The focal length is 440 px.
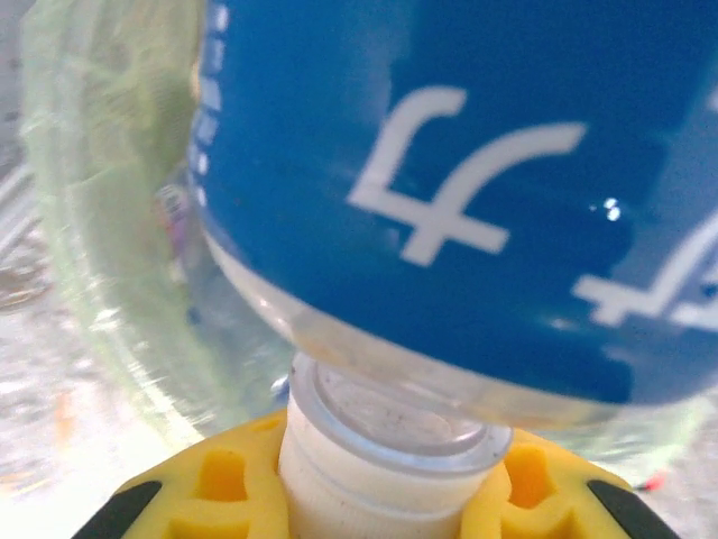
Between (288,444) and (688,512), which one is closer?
(288,444)

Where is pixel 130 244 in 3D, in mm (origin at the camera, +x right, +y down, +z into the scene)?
(-70, -8, 131)

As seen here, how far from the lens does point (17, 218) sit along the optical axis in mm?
349

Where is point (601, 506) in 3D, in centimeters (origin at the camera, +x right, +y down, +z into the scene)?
(3.1, 3.0, 5.6)

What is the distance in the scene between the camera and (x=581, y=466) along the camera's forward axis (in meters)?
0.066

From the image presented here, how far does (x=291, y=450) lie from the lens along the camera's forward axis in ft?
0.200

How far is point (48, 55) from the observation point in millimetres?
113

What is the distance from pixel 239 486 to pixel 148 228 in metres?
0.103

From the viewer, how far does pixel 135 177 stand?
0.141 meters

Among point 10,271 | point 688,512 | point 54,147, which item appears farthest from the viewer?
point 688,512

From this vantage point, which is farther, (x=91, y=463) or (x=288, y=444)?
(x=91, y=463)

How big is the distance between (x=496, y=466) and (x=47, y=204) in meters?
0.122

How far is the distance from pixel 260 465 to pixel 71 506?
0.391 m

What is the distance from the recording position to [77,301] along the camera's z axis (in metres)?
0.116

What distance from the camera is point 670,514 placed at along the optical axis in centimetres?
59.8

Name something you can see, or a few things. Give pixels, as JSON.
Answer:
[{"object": "blue-labelled bottle", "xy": [471, 168]}]

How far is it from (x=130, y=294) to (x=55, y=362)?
0.300m

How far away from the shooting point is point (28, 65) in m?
0.111
